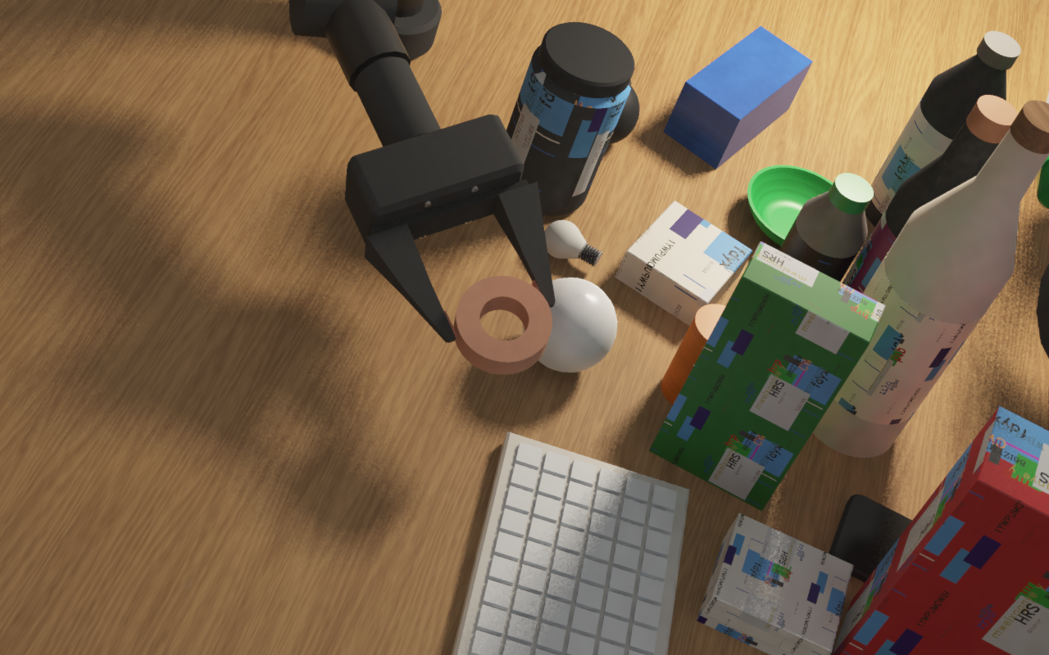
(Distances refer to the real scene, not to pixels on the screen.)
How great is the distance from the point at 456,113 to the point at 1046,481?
592 mm

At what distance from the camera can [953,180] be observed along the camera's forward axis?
117.6cm

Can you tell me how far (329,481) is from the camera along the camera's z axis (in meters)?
1.083

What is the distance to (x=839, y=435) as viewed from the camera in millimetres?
1209

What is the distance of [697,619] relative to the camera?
1.086 m

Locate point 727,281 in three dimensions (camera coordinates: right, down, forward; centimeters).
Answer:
(15.2, -3.5, 126.7)

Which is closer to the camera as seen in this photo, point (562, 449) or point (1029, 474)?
point (1029, 474)

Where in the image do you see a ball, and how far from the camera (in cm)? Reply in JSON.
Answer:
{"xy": [578, 326], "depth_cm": 115.1}

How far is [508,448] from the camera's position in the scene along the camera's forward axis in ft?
3.681

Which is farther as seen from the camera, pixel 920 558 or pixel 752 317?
pixel 752 317

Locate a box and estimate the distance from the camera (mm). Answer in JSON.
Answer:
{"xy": [766, 376], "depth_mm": 1084}

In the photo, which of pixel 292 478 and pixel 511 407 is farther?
pixel 511 407

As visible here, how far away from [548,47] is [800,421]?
0.329 metres

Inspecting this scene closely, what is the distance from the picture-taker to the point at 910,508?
3.947ft

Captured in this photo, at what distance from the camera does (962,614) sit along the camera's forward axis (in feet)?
3.298

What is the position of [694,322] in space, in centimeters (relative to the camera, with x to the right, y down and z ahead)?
(11.7, -0.4, 116.4)

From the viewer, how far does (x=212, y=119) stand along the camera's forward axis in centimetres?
127.2

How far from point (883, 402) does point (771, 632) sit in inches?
7.84

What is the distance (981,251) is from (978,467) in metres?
0.185
